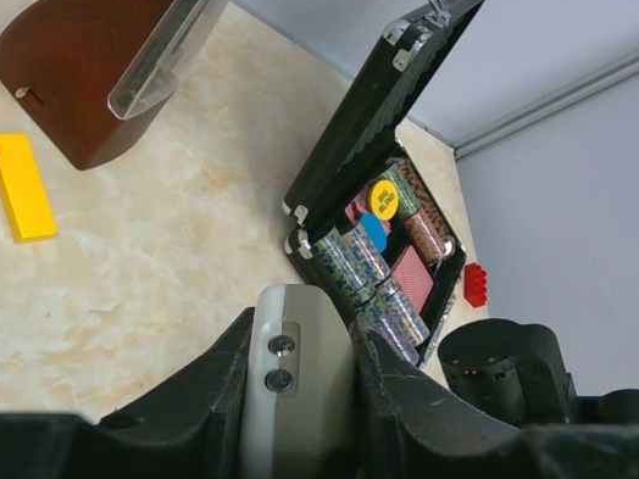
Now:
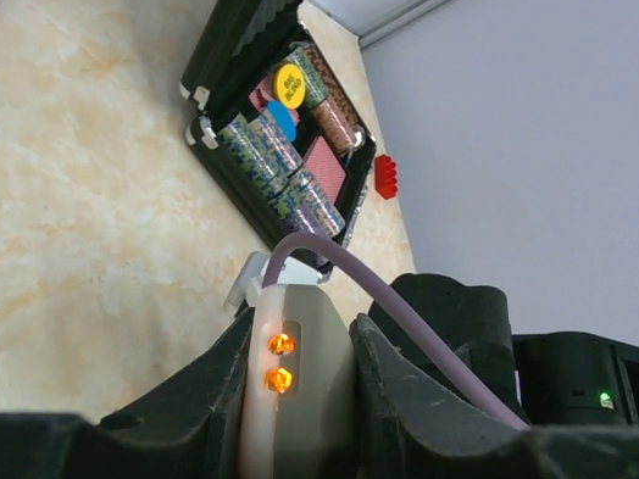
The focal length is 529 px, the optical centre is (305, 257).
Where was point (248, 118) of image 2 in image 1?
[341, 231]
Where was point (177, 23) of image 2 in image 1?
[285, 145]
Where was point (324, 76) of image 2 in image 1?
[417, 189]
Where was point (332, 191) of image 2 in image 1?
[418, 301]
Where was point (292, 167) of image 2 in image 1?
[380, 277]
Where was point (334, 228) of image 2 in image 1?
[418, 337]
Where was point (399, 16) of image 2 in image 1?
[495, 130]
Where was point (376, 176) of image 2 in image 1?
[465, 284]
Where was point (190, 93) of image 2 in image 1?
[291, 210]
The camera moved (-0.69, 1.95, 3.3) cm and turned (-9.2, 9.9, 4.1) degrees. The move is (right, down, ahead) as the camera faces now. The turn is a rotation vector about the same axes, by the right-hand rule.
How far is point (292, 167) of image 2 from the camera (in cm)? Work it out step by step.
Same point in image 1: (380, 277)
Lens distortion: small
Without the rotation = (380, 277) rotated by (9.2, -9.9, -4.1) degrees = (286, 190)
Shift in y = 190 - 167 = 23 px
Pixels from centre = 190 - 257 = -67 px
Depth = (focal length × move down - pixels from centre × move ahead) / shift = (529 × 1.95 - (-67) × 3.3) / 23 = (1031.55 - (-221.1)) / 23 = 1252.65 / 23 = 54.5 cm
